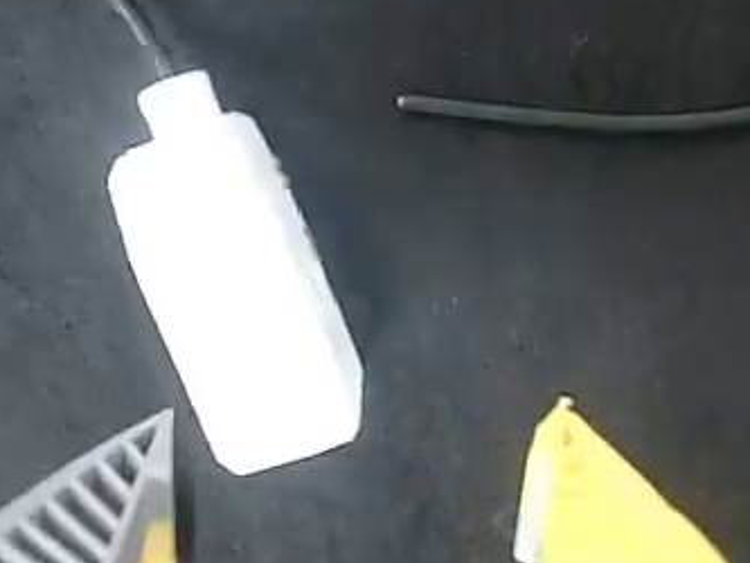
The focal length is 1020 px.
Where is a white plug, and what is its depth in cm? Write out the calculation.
Location: (228, 300)
Endpoints: (152, 86), (307, 459)
Size in pixels = √((307 - 152)² + (459 - 86)²) = 404 px
Actual size ≈ 5.6 cm
Distance = focal length · actual size / size in pixels = 1020 · 5.6 / 404 = 14.1 cm
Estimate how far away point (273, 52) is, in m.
0.155
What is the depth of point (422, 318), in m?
0.164
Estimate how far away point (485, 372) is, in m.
0.166
